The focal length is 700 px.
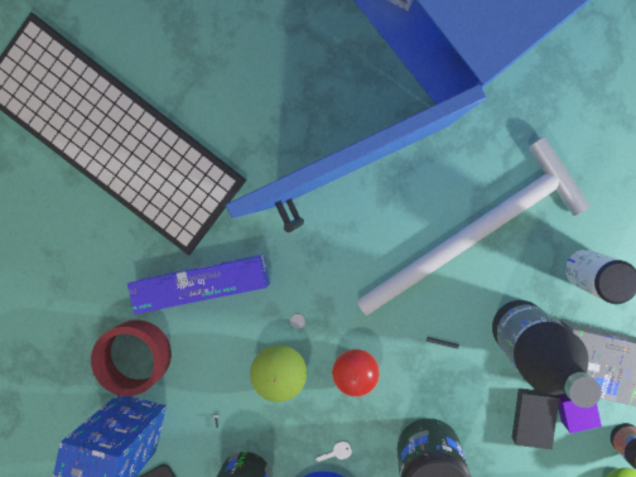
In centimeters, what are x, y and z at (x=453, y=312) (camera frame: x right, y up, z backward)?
(18.7, -10.2, -95.1)

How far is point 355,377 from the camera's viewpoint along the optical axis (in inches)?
35.80

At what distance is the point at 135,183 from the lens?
3.133ft

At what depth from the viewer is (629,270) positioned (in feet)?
2.616

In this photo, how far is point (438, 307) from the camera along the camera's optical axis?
0.953m

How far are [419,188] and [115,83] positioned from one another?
0.428 meters

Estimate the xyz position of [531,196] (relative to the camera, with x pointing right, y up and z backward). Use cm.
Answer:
(28.1, 5.5, -90.6)

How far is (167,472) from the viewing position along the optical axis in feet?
3.260

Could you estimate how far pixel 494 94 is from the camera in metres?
0.924

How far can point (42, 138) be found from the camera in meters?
0.963

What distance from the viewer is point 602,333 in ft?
2.941

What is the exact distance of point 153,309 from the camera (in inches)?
37.22

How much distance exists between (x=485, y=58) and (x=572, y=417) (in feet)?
1.736

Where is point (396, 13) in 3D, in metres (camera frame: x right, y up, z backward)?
(0.104, 0.295, -0.921)
